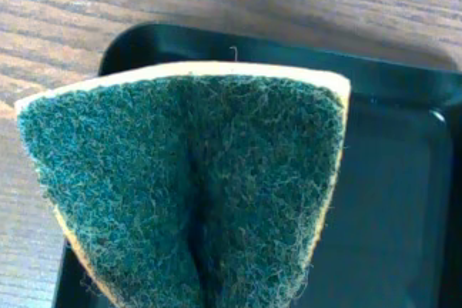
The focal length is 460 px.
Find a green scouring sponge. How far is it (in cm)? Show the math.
Pixel: (186, 150)
Opposite edges: (88, 272), (336, 170)
Size in the image = √((336 - 88)² + (272 - 170)²) = 268 px
Real size ≈ 4.4 cm
Distance = focal length × real size / size in the image = 460 × 4.4 / 268 = 7.6 cm
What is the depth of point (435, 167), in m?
0.240
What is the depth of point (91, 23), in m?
0.248
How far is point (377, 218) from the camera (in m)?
0.236
